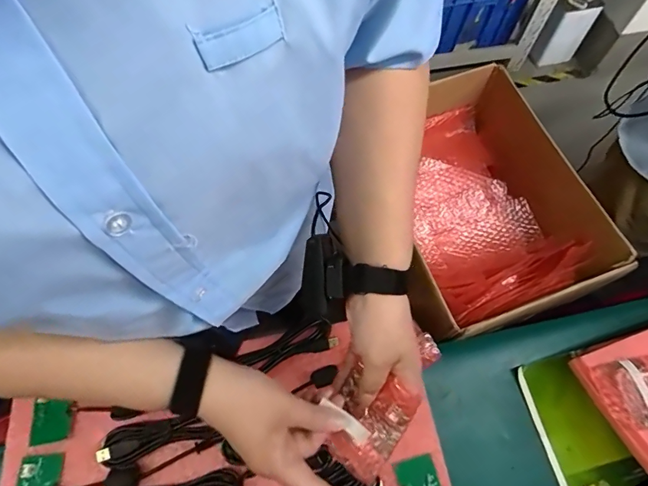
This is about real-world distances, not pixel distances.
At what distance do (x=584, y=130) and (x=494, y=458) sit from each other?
1.71 metres

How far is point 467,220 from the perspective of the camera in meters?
0.71

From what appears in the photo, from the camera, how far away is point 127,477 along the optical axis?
0.45 m

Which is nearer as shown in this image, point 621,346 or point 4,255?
point 4,255

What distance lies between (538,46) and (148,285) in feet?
6.48

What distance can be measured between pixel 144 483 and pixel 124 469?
2.8 centimetres

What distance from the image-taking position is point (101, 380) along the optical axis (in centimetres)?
29.4

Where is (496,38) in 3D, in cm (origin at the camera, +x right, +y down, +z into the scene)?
(67.0, -79.2, 153.7)

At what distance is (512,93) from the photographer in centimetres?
69.3

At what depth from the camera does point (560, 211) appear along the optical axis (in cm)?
65.0

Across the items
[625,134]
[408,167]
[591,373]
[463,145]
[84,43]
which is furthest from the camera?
[463,145]

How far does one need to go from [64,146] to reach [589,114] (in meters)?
2.06

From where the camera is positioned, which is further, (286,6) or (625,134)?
(625,134)

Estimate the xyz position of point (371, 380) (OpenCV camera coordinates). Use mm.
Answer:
(43, 121, 353)

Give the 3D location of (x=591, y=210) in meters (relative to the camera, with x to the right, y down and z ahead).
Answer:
(0.408, -0.049, 0.602)

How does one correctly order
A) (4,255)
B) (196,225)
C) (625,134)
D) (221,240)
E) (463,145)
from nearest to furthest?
(4,255) < (196,225) < (221,240) < (625,134) < (463,145)

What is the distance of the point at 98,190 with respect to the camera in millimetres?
162

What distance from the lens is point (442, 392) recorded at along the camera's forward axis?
1.745 ft

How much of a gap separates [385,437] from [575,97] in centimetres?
191.6

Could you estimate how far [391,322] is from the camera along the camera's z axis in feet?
1.12

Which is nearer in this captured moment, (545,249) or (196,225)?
(196,225)

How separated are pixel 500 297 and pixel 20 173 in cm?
59.7

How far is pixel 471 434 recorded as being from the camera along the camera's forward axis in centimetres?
50.4
